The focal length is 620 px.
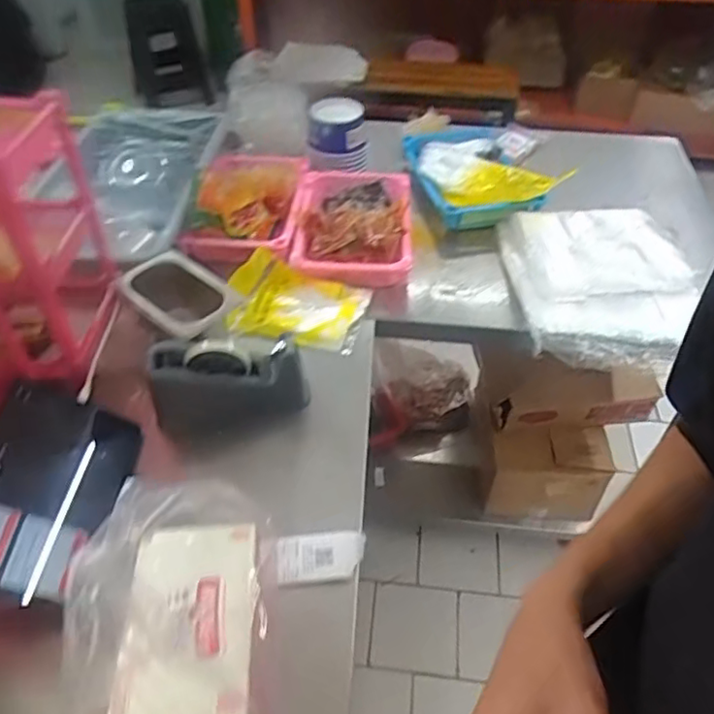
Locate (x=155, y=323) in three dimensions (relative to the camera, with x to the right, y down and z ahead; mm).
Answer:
(-280, -47, 866)

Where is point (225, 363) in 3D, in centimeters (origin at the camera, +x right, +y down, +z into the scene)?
(-16.4, 0.8, 77.8)

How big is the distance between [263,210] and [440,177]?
1.103 ft

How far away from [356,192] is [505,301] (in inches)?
13.43

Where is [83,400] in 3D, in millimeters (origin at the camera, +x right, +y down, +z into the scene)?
(-338, 53, 772)

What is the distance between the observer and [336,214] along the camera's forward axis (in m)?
1.065

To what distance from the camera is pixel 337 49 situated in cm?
244.4

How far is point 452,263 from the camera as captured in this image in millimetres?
1061

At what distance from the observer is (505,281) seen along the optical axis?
3.455 ft

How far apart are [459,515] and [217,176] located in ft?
3.283

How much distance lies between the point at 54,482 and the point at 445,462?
3.329ft

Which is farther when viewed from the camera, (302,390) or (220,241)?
(220,241)

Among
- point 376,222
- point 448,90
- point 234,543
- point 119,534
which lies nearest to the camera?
point 119,534

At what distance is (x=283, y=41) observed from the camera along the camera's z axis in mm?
1852

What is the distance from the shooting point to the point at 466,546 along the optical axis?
5.094 ft

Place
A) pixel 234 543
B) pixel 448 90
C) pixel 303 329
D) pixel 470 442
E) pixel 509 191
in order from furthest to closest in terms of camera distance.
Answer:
pixel 448 90, pixel 470 442, pixel 509 191, pixel 303 329, pixel 234 543

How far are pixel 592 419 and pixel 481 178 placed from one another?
56.7cm

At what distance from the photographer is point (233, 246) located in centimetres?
102.3

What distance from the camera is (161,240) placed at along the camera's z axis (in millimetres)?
1013

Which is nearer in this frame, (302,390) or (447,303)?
(302,390)

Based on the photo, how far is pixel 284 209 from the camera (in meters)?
1.130

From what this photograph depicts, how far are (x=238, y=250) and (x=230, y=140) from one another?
0.369m

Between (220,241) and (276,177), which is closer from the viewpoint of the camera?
(220,241)
